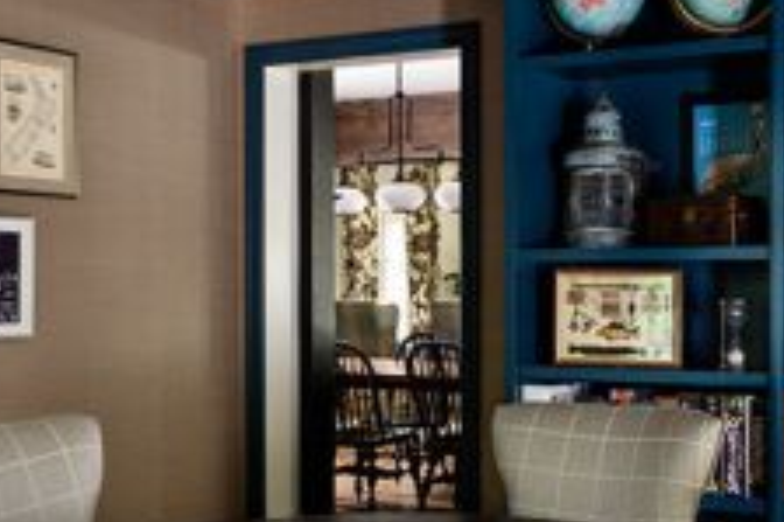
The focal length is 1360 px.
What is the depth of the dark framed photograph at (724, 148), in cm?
391.0
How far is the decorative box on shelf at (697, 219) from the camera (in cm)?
376.4
